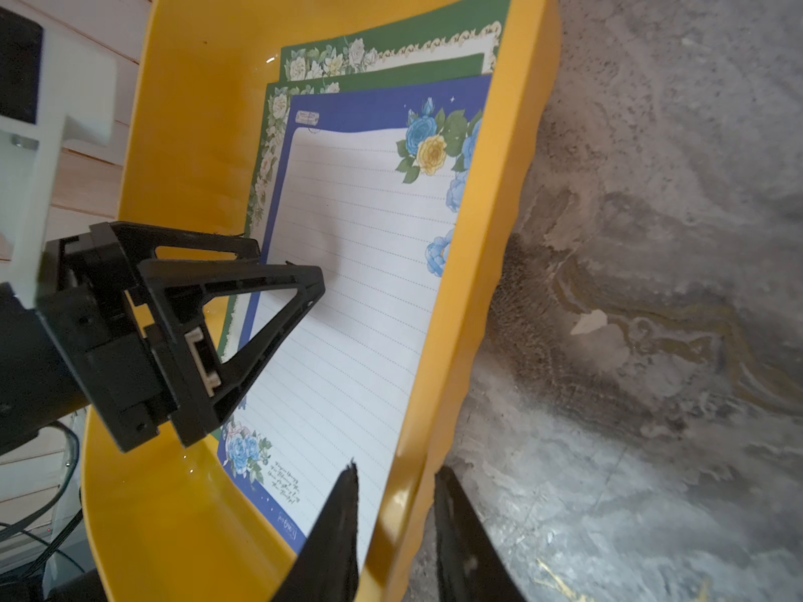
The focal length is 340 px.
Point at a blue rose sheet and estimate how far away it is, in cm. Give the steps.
Pixel: (379, 149)
Endpoints: (290, 544), (392, 88)
Apparent span = √((392 − 290)² + (544 − 88)²) = 467 px
Actual span ≈ 25.0 cm
Distance = focal length × actual span ÷ apparent span = 340 × 25.0 ÷ 467 = 18.2 cm
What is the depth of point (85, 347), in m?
0.11
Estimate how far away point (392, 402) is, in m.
0.16
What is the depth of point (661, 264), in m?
0.11
